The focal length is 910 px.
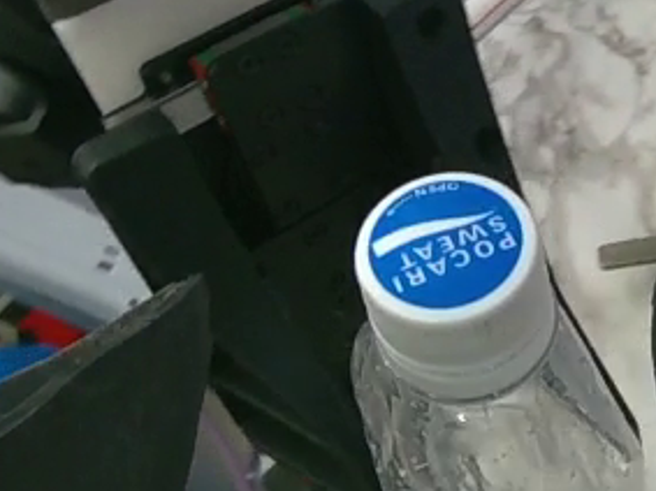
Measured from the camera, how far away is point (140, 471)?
0.401ft

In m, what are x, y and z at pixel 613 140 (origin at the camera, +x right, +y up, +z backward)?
(0.194, 0.071, -0.598)

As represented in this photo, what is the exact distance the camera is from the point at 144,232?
196mm

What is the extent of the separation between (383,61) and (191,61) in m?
0.04

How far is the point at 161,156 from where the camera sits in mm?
192

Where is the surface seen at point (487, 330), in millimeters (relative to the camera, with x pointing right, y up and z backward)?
(24, -13, -135)

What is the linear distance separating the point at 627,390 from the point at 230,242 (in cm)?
35.9

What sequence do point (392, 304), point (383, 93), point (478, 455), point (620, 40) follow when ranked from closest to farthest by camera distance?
point (392, 304), point (478, 455), point (383, 93), point (620, 40)

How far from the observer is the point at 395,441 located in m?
0.17

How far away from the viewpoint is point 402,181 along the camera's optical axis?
0.24 meters

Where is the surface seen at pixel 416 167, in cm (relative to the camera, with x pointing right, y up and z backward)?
(2.3, 2.0, -23.1)

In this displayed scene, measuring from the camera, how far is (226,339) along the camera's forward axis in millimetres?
205

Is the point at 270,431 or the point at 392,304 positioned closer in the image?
the point at 392,304

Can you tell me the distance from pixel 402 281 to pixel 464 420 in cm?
3.0

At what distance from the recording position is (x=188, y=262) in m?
0.20

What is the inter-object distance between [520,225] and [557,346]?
0.03m

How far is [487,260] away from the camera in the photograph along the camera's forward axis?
0.14m

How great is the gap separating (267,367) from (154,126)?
58mm

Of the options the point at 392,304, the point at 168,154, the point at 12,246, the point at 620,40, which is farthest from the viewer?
the point at 620,40

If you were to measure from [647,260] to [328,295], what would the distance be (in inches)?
12.32

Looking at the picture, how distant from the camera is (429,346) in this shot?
0.454 feet

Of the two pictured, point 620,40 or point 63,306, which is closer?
point 63,306

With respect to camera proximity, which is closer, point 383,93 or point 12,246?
point 383,93
